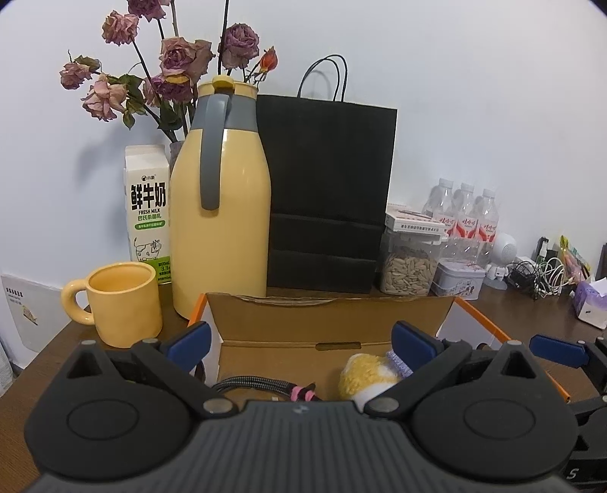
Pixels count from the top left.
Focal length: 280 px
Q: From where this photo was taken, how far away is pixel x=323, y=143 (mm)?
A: approximately 432mm
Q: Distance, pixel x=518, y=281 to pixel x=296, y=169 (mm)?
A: approximately 612mm
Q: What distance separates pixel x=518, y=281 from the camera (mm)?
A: approximately 566mm
